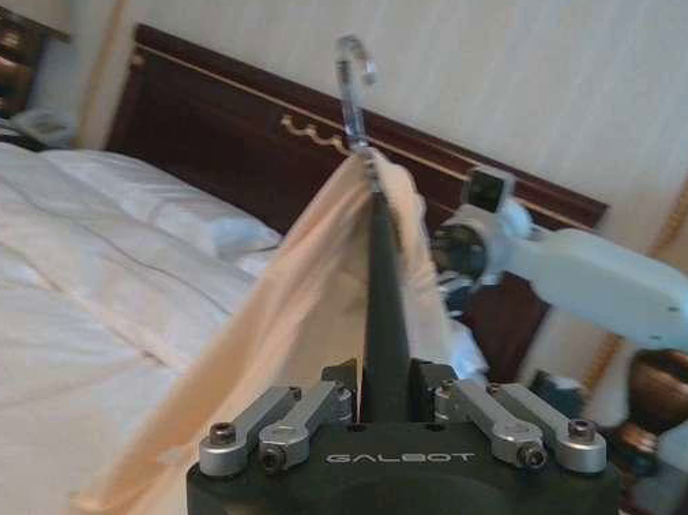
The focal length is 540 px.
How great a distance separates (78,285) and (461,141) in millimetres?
1265

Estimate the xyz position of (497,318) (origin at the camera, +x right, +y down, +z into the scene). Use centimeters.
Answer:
(50.3, 19.8, 174.2)

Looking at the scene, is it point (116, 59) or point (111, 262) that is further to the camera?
point (116, 59)

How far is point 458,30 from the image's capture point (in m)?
1.789

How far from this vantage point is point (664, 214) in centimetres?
155.5

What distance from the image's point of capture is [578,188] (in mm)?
1651

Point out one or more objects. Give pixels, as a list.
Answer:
- hanger (352, 105)

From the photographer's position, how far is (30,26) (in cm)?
225.7

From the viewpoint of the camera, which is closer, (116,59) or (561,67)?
(561,67)

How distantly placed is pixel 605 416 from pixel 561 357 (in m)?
0.210

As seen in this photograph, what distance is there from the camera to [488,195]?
1.863 ft

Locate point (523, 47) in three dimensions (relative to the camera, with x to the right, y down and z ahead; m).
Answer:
(0.582, -0.680, 1.709)

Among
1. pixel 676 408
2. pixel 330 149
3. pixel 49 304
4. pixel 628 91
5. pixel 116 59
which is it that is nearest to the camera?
pixel 49 304

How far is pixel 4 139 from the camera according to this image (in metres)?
2.021

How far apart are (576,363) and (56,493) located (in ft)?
4.968

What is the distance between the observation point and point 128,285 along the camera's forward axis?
1046 mm

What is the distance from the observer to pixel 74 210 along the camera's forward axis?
4.434 ft

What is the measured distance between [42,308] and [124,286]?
152 mm
